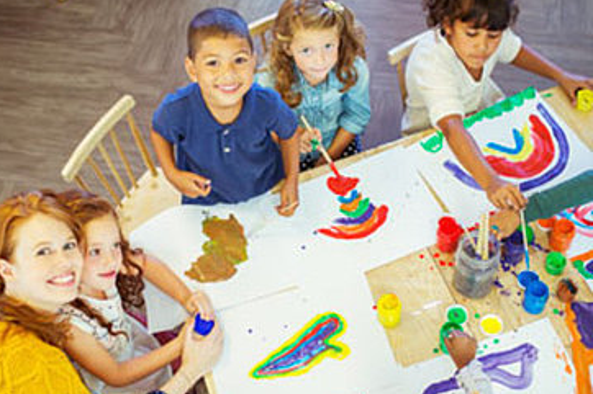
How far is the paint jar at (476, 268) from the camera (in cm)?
182.9
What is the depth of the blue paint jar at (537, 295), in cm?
184.4
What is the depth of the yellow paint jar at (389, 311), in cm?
184.5
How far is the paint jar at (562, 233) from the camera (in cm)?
192.5
